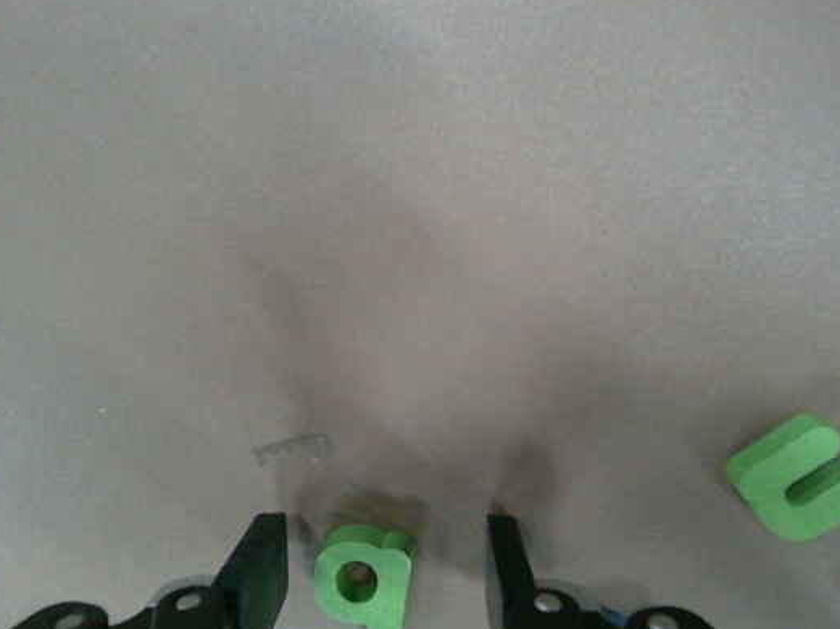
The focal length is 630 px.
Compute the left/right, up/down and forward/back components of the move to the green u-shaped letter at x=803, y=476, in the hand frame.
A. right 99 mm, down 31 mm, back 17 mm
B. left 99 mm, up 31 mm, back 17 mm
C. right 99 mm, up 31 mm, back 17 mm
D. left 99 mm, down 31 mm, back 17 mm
C
